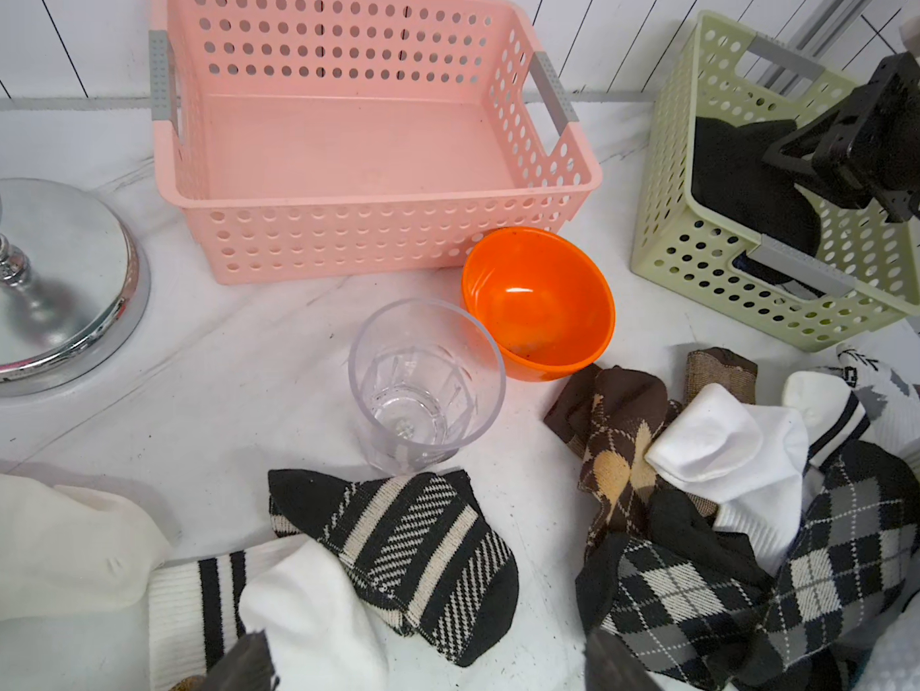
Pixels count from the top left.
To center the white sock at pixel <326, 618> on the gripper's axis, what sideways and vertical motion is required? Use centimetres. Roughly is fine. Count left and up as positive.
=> +4, -11
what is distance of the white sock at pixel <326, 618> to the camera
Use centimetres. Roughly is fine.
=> 23
